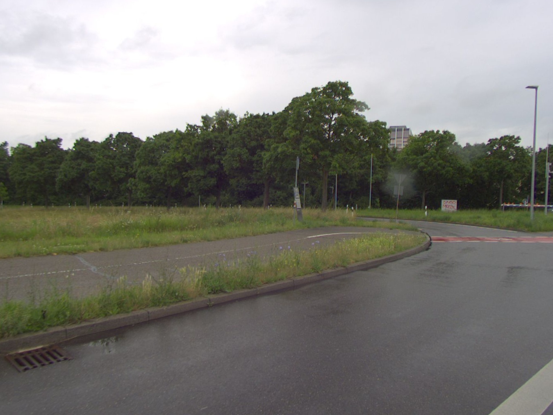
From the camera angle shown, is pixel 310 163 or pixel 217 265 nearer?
pixel 217 265

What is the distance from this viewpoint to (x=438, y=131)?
66.6m

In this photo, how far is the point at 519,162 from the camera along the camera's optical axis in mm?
62902

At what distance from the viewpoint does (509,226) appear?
27.1m

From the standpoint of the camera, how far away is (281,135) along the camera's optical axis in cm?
3276

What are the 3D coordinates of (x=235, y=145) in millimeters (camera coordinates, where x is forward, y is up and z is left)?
(40837, 6021, 4245)

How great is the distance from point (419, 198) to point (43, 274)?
75352mm

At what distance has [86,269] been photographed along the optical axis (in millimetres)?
6841

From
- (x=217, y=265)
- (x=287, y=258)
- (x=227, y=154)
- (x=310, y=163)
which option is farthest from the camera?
(x=227, y=154)

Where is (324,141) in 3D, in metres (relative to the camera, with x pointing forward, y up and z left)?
(30.83, 4.77, -3.49)

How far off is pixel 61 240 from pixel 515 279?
10.2m

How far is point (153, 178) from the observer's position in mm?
54949

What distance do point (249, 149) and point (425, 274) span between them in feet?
119

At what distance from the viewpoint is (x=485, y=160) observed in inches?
2517

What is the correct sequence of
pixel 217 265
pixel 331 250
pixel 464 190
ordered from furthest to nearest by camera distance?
pixel 464 190, pixel 331 250, pixel 217 265

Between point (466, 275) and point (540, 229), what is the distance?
64.1ft

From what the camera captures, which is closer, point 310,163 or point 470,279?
point 470,279

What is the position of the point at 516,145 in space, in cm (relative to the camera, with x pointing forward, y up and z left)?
(6376, 893, -3576)

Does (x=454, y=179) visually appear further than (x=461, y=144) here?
Yes

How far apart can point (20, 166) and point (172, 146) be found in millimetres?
42367

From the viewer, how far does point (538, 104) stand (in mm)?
26858

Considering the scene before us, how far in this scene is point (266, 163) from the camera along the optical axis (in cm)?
3244

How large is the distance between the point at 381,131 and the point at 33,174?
68.7 metres
